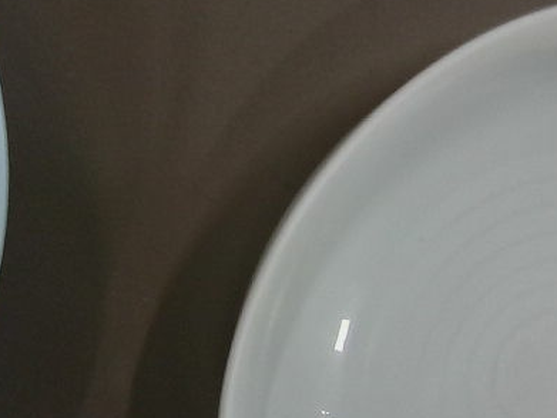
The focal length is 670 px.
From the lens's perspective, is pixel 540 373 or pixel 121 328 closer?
pixel 121 328

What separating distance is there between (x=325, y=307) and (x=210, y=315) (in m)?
0.03

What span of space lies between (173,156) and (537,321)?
0.10 m

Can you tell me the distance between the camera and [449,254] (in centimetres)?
15.7

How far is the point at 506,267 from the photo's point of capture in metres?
0.16

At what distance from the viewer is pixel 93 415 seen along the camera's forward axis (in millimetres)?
142

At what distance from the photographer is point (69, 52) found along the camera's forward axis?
125 mm

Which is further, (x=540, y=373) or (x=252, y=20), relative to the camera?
(x=540, y=373)

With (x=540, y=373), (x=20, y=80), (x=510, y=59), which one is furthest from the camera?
(x=540, y=373)

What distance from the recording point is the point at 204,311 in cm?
14.6

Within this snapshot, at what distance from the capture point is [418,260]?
6.07 inches

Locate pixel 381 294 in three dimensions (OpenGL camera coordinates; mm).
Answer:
(23, -19, -153)

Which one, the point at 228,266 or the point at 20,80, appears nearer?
the point at 20,80

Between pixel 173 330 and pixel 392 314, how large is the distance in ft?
0.16

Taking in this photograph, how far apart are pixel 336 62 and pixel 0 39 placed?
0.07 meters

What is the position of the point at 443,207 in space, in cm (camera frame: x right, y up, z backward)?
(3.6, 0.0, -15.4)

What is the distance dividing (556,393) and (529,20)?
0.09 m

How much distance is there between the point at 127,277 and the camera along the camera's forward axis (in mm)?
138

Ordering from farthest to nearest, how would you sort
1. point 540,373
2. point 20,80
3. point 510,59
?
point 540,373 → point 510,59 → point 20,80

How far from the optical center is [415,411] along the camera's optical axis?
162mm

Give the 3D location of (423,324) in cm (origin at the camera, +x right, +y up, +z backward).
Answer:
(3.3, -2.6, -15.8)

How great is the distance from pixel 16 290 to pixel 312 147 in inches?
2.70

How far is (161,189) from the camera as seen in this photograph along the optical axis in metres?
0.14
